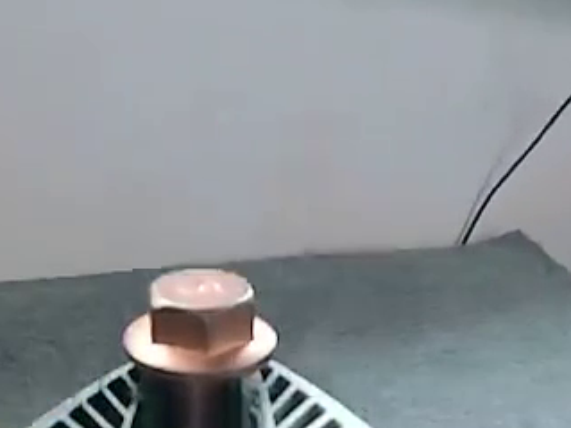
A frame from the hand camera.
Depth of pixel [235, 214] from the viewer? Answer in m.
0.545
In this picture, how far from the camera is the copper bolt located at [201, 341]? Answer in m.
0.106
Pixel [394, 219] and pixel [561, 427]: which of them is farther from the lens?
pixel [394, 219]
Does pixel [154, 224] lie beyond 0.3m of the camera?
yes
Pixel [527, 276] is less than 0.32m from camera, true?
no
